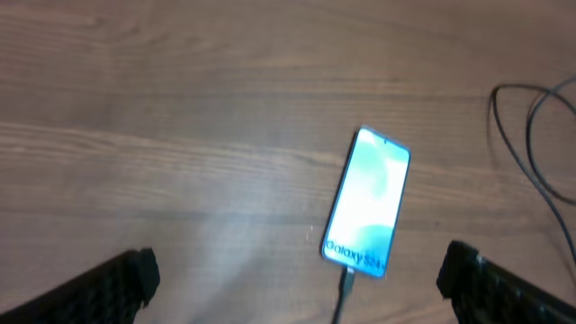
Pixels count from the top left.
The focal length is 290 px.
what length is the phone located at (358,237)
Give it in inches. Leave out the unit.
6.1
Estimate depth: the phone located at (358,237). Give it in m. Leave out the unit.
0.309
